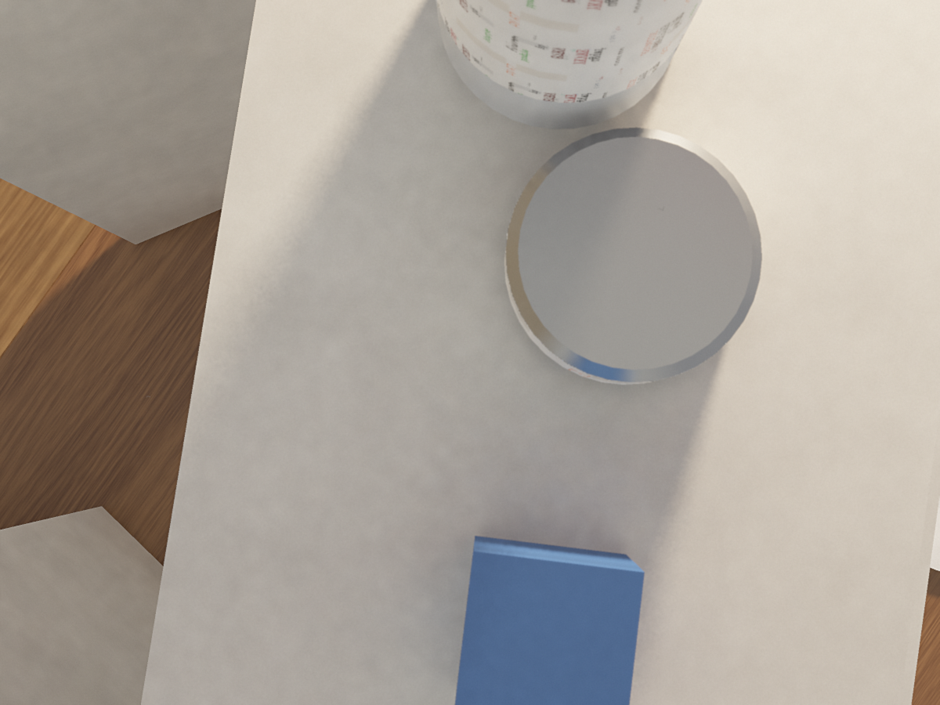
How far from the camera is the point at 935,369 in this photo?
46.1 centimetres

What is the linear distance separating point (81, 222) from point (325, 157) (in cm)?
132.3

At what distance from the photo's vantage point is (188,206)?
1.026 meters

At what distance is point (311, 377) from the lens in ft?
1.522

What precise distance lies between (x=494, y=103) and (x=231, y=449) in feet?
0.502

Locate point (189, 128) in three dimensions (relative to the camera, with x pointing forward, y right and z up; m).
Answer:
(0.834, -0.179, 0.143)

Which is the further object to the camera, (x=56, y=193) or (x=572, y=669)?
(x=56, y=193)

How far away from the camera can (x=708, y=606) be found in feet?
1.504

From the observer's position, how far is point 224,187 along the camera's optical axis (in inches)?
39.95

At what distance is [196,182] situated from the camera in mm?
966

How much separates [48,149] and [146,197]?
0.188m

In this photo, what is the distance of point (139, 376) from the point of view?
3.528 feet

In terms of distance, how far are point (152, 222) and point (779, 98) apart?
0.667m

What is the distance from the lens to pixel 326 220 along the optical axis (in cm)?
46.7

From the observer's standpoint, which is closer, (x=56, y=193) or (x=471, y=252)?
(x=471, y=252)

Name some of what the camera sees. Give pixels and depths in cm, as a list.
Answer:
- can [632, 256]: 43.0 cm

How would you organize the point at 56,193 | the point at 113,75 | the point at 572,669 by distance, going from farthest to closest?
1. the point at 56,193
2. the point at 113,75
3. the point at 572,669

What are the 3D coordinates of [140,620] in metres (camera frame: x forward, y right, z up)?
(0.913, -0.230, -0.187)
